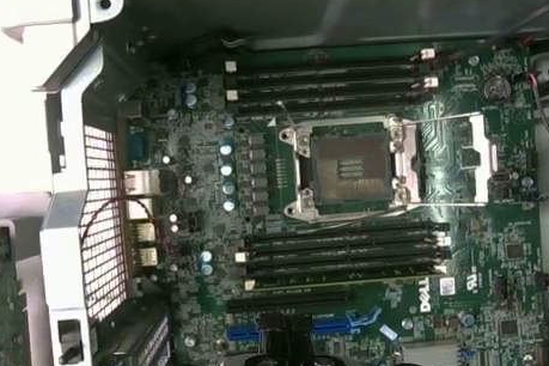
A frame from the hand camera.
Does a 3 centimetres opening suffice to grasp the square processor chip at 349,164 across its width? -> nope
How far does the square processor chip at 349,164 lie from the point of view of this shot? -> 35.1 centimetres
